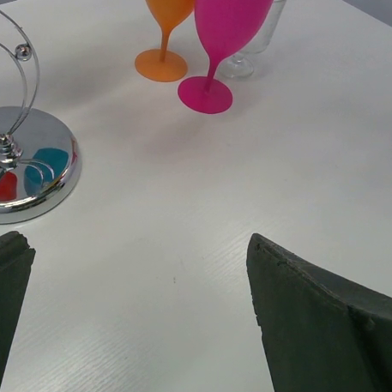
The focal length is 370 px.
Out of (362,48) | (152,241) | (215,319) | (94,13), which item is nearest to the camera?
(215,319)

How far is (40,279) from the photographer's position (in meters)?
0.31

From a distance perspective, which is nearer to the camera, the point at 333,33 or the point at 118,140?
the point at 118,140

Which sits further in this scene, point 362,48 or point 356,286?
point 362,48

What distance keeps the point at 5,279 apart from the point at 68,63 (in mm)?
439

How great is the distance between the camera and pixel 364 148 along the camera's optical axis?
0.51m

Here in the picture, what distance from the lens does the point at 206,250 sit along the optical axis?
0.37 metres

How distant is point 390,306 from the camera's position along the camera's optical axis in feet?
0.27

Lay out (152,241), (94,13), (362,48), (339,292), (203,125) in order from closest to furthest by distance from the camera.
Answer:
1. (339,292)
2. (152,241)
3. (203,125)
4. (94,13)
5. (362,48)

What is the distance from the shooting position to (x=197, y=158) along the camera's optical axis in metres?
0.43

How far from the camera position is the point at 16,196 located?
33.6cm

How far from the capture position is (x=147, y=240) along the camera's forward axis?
35.8 centimetres

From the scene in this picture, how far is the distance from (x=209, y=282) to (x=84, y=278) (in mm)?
115

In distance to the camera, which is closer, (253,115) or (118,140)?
(118,140)

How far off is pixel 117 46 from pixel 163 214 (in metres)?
0.29

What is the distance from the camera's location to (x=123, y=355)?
294mm

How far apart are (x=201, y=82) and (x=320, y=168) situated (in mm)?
192

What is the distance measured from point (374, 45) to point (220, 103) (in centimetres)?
34.4

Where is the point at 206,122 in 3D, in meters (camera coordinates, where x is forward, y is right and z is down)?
(0.474, 0.012, -0.093)

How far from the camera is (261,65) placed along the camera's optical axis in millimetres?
570

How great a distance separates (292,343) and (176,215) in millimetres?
284

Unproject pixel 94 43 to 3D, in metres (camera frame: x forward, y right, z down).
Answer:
(0.523, -0.148, -0.221)

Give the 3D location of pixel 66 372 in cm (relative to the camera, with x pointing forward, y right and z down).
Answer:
(27.6, -10.0, 13.7)
